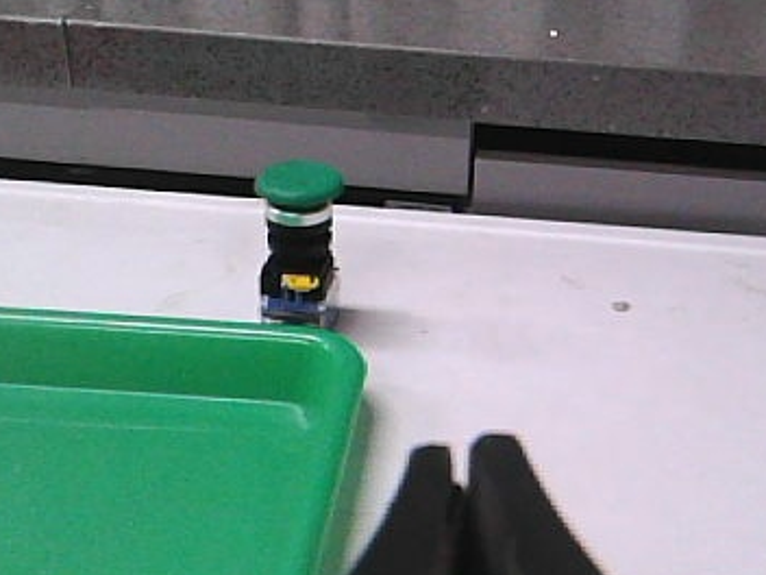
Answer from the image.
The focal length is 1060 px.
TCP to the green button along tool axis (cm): 33
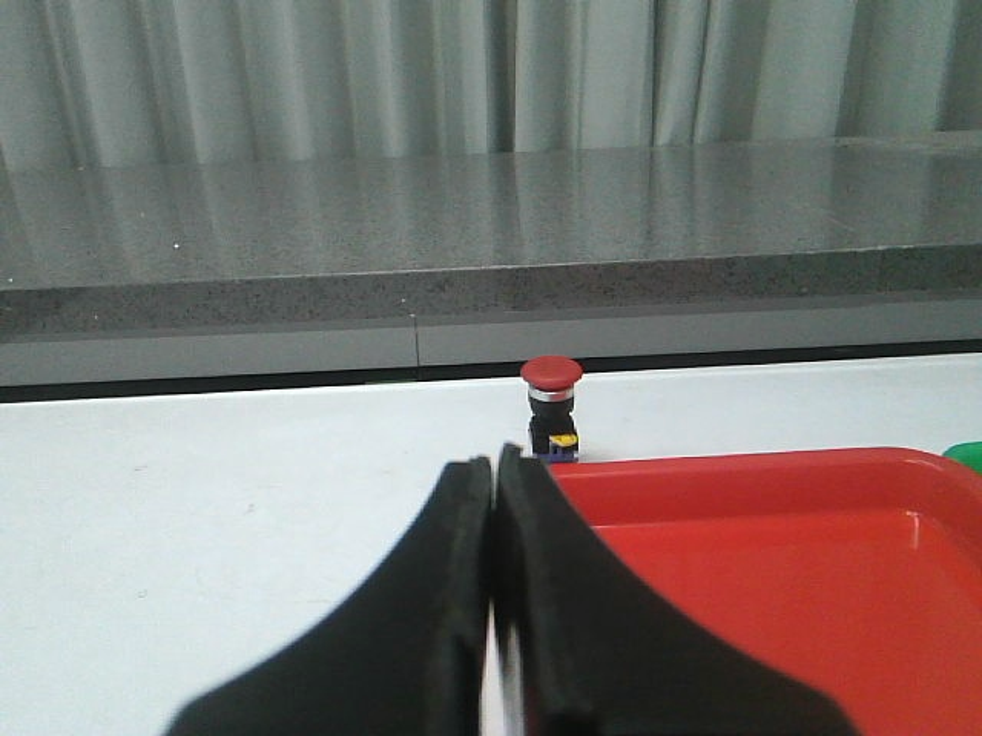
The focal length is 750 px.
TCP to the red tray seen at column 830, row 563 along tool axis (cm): 24
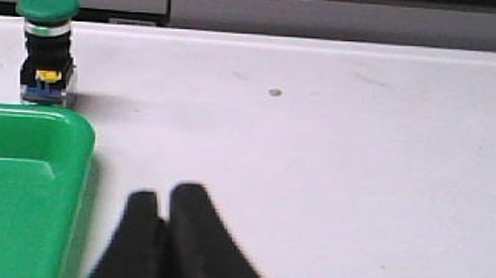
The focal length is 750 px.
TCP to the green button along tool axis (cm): 34
